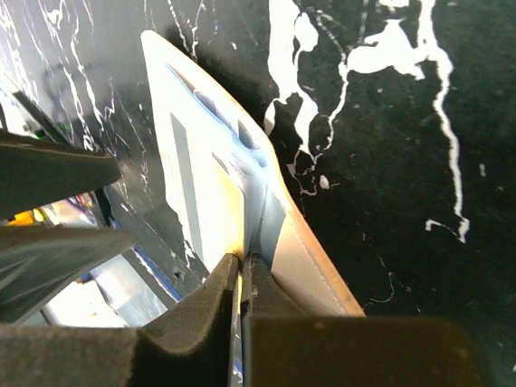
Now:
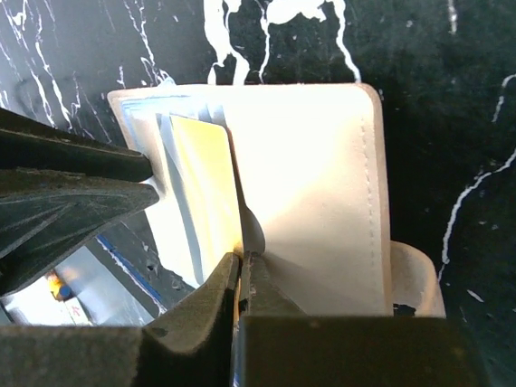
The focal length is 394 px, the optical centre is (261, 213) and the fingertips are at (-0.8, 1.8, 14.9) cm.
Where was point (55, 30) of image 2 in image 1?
[93, 33]
